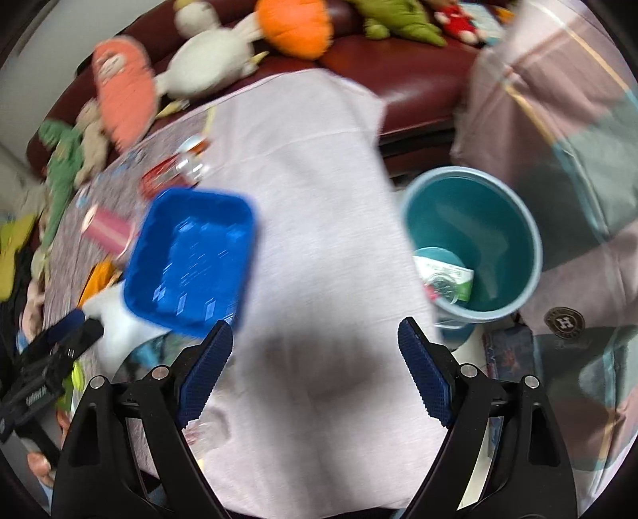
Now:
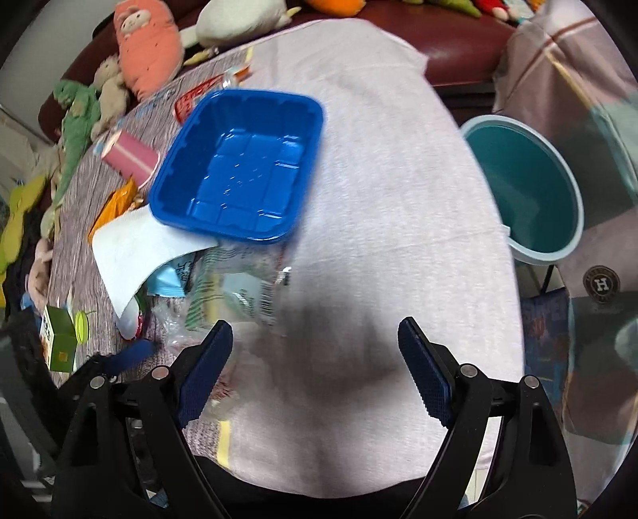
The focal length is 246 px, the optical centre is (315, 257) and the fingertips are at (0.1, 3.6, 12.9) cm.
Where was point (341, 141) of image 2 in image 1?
[277, 230]
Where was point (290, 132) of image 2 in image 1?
[233, 223]
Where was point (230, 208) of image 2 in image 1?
[188, 296]
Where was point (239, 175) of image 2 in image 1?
[194, 265]
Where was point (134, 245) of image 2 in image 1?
[114, 327]
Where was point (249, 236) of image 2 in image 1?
[202, 324]
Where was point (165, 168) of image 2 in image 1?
[133, 264]
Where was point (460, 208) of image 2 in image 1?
[381, 295]
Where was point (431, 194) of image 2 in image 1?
[354, 283]
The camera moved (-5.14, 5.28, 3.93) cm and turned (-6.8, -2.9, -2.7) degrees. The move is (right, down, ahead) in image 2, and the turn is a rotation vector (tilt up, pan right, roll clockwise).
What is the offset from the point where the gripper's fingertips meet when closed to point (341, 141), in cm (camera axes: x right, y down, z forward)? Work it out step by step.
In image 1: (277, 230)
Lens distortion: too large to triangulate
Estimated depth ≈ 22.5 cm
Right of the camera ≈ 2.6 cm
Down from the camera ≈ -11.5 cm
Offset = (right, down, depth) − fingertips = (2.6, -11.5, 22.5) − (0.1, 3.6, 12.9) = (2.5, -15.1, 9.6) cm
Would the fingertips close on that exact spot? no
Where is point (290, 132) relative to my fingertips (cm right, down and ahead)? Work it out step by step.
In image 1: (233, 223)
Lens distortion: too large to triangulate
Estimated depth ≈ 22.6 cm
Right of the camera ≈ -2.5 cm
Down from the camera ≈ -12.7 cm
Offset = (right, down, depth) − fingertips = (-2.5, -12.7, 22.6) − (0.1, 3.6, 12.9) = (-2.6, -16.3, 9.7) cm
Would the fingertips close on that exact spot? no
